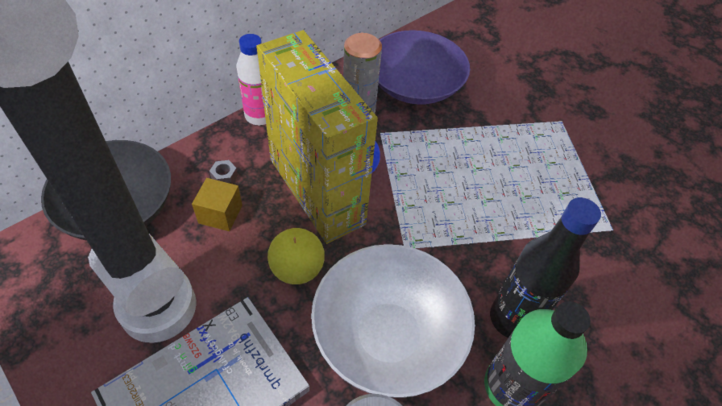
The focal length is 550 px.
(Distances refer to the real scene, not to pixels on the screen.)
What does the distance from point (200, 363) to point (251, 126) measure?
14.97 inches

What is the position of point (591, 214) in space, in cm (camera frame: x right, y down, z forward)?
(20.7, 1.1, 50.0)

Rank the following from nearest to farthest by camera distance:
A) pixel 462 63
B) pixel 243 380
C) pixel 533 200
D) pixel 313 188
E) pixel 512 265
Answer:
pixel 243 380 < pixel 313 188 < pixel 512 265 < pixel 533 200 < pixel 462 63

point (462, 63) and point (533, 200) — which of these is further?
point (462, 63)

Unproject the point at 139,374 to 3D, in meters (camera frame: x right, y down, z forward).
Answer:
(-0.242, 0.188, 0.605)

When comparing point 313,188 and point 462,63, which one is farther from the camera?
point 462,63

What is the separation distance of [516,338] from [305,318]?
10.19 inches

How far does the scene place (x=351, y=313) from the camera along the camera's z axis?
0.674 meters

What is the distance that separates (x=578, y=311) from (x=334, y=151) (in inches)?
11.24

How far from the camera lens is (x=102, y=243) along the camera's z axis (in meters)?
0.501

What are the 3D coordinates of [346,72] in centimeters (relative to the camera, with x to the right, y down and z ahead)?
(-2.0, -18.7, 79.7)

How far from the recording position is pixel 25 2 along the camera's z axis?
0.308 m

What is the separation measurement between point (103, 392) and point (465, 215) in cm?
49.5

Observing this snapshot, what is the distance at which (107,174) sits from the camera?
448 mm

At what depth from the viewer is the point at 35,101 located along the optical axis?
36.2 cm

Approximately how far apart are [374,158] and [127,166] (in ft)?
1.122

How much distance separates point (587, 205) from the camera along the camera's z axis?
506 mm

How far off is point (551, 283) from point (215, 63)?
85.0 cm

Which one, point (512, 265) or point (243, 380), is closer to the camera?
point (243, 380)

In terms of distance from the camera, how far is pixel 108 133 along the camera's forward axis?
1080mm

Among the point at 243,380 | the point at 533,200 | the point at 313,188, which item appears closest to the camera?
the point at 243,380

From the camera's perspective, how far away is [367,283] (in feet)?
2.261

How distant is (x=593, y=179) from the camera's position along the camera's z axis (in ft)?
2.711
